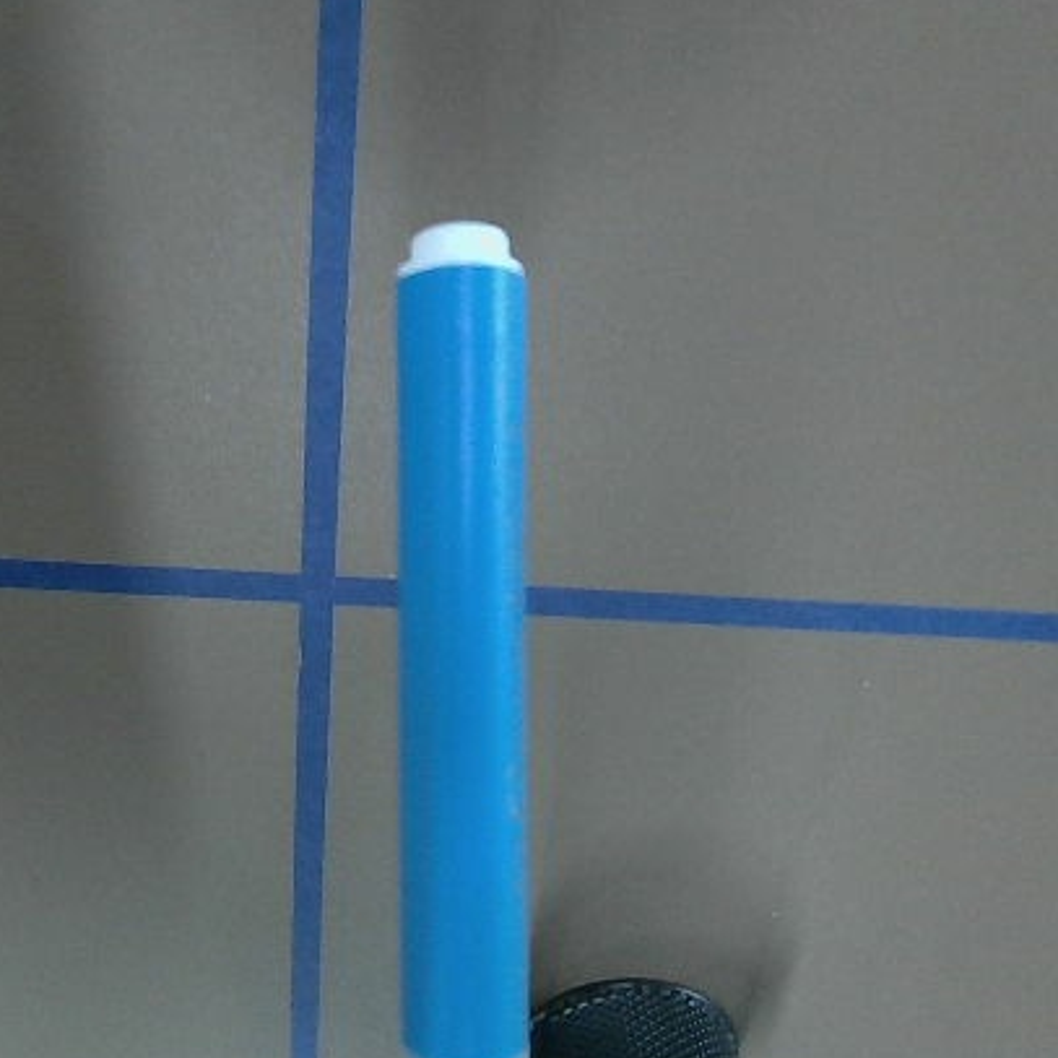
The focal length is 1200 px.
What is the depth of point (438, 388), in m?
0.12
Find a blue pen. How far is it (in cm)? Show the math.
Pixel: (464, 313)
Endpoints: (401, 696), (523, 696)
Size in the image = 523 - 401 = 122 px
Real size ≈ 1.2 cm
Depth = focal length × real size / size in the image = 1200 × 1.2 / 122 = 11.8 cm
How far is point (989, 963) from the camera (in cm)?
41.4
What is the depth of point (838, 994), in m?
0.42
